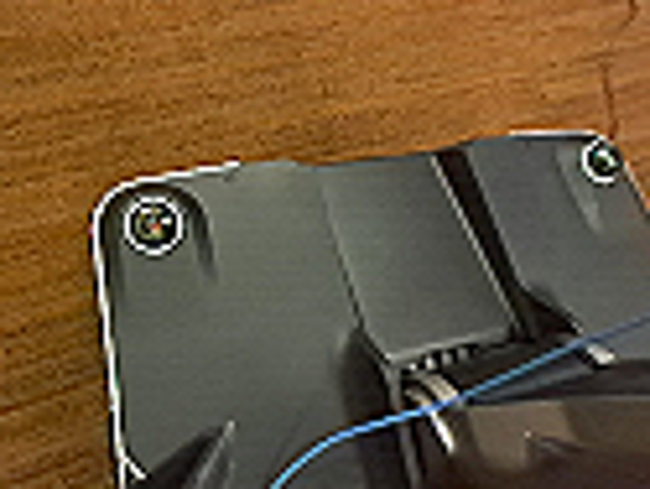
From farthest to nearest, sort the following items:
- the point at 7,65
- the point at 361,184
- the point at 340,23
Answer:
the point at 340,23
the point at 7,65
the point at 361,184

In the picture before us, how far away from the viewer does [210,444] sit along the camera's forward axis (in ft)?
0.361

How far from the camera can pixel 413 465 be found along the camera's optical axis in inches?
15.17

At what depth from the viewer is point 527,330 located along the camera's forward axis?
518mm

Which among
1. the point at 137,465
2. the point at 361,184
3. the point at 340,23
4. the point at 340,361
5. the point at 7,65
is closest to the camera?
the point at 137,465

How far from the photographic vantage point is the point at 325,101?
669mm

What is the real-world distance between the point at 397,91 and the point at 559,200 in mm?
259

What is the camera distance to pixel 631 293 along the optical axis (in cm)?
56.6

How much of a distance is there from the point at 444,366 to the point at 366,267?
0.139 m

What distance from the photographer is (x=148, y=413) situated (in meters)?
0.388

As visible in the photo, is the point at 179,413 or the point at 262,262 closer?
the point at 179,413

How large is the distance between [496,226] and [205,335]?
13.38 inches

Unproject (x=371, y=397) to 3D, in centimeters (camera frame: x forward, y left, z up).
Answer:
(42.5, -4.1, -13.8)

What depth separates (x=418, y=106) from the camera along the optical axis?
0.649 m

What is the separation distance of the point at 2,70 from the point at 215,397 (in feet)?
1.945

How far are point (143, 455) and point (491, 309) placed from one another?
1.224ft

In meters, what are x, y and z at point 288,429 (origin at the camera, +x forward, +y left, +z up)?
(0.401, 0.031, -0.158)

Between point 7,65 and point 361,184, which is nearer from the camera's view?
point 361,184

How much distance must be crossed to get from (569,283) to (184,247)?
420 mm

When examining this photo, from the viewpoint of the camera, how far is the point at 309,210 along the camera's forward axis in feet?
1.596

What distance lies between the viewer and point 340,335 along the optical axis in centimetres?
44.1

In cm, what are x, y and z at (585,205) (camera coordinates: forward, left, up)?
(59.0, -31.5, 4.7)
